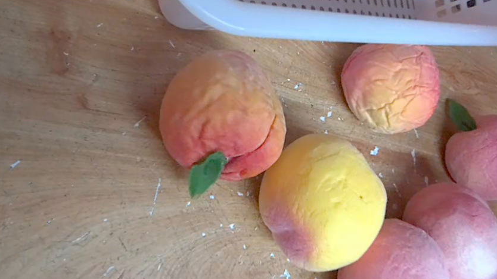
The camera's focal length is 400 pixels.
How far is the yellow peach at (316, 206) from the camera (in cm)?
23.7
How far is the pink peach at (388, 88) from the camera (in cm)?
28.5
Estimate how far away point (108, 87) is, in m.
0.234
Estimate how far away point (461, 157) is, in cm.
37.3
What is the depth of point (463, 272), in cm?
29.0
